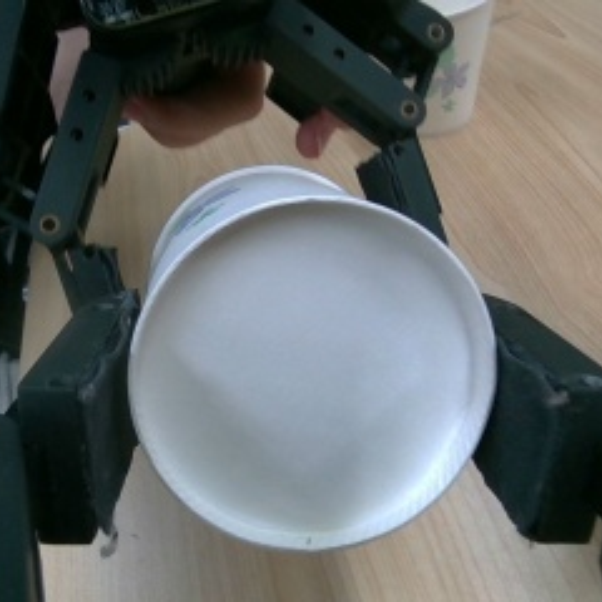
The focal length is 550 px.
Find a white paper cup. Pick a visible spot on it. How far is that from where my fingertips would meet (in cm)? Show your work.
Where the fingertips would meet: pixel (293, 332), depth ≈ 11.2 cm
White paper cup: pixel (312, 359), depth ≈ 7.8 cm
Forward = object depth - fingertip depth = 7.8 - 11.2 = -3.4 cm
Right of the fingertips ≈ 0.0 cm
Down from the fingertips ≈ 0.2 cm
Straight-line distance = √(forward² + right² + down²) = √((-3.4)² + 0.0² + 0.2²) = 3.4 cm
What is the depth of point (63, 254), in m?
0.138
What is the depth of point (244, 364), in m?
0.078
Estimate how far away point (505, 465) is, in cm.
7.9
